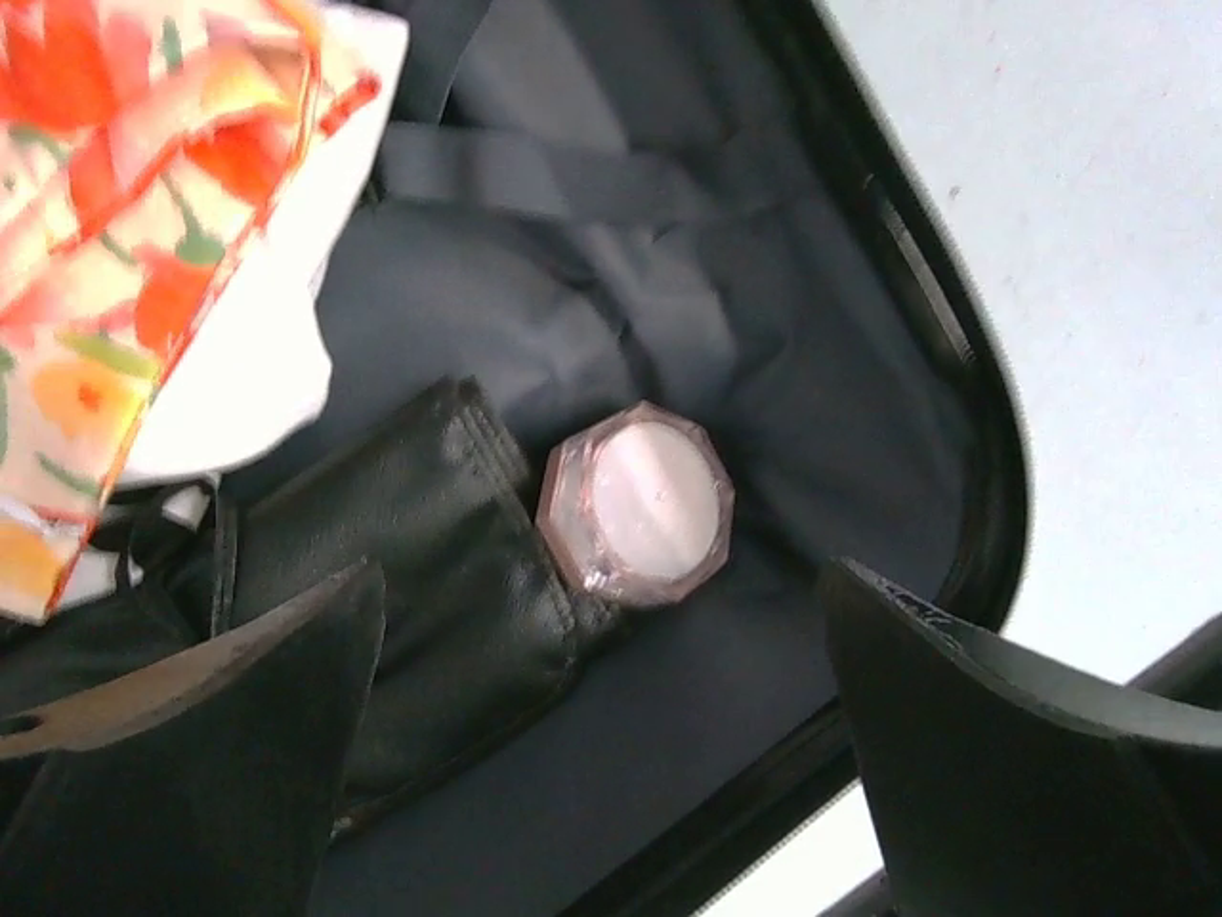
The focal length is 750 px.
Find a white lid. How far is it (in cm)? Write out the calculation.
Pixel: (636, 499)
Opposite edges: (594, 425), (681, 599)
Apparent span = sqrt((681 - 594)**2 + (599 - 425)**2) = 195 px
Actual span ~ 6.5 cm
Distance from the camera = focal length * actual span / apparent span = 750 * 6.5 / 195 = 25.0 cm
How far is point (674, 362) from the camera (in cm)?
25.9
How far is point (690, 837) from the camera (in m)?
0.197
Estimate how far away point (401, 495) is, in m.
0.243
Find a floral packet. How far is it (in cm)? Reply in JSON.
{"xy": [153, 228], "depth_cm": 17.0}
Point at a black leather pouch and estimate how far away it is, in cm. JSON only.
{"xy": [421, 612], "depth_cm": 25.2}
